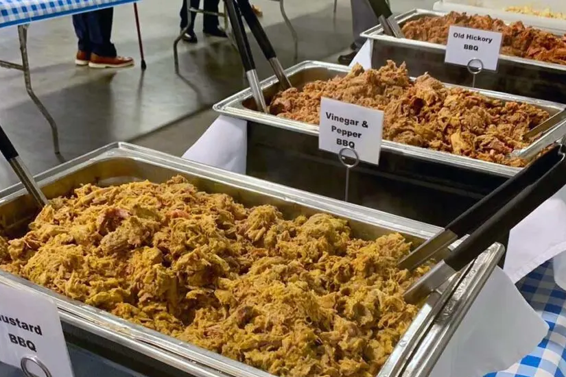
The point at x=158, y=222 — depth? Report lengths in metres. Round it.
The point at x=158, y=222 sits about 1.05 metres away.
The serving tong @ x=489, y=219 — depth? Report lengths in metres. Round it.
The serving tong @ x=489, y=219 sits about 0.90 metres away.
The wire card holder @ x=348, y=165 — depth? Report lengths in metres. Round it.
The wire card holder @ x=348, y=165 sits about 1.30 metres away.
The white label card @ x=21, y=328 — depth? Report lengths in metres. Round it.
The white label card @ x=21, y=328 sits about 0.87 metres away.
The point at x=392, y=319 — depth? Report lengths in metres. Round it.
The point at x=392, y=319 sits about 0.94 metres away.
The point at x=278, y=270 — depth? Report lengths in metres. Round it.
The point at x=278, y=270 sits about 1.00 metres away.
